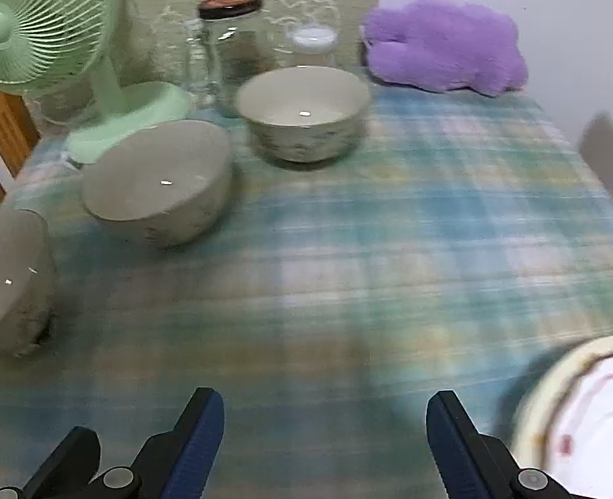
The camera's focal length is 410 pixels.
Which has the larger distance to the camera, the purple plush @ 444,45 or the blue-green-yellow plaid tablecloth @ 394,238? The purple plush.
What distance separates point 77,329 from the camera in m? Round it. 0.28 meters.
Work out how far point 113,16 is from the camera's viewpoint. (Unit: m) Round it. 0.31 meters.
